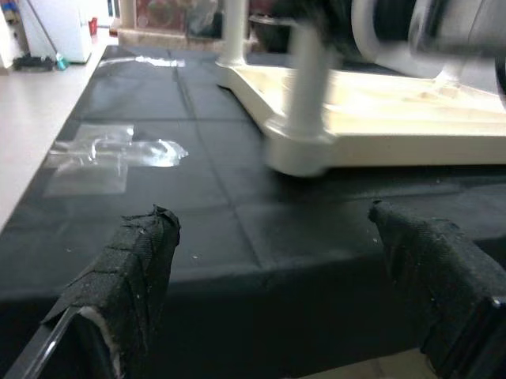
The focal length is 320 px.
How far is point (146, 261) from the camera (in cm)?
7.7
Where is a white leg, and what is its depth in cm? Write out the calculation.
Position in the image: (299, 142)
Opposite edges: (298, 175), (300, 26)
Apparent size = sqrt((300 - 298)^2 + (175 - 26)^2) = 149 px
Physical size ≈ 11.8 cm
Depth = focal length * physical size / apparent size = 320 * 11.8 / 149 = 25.3 cm
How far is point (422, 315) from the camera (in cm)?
7.7
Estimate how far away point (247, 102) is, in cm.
46.3
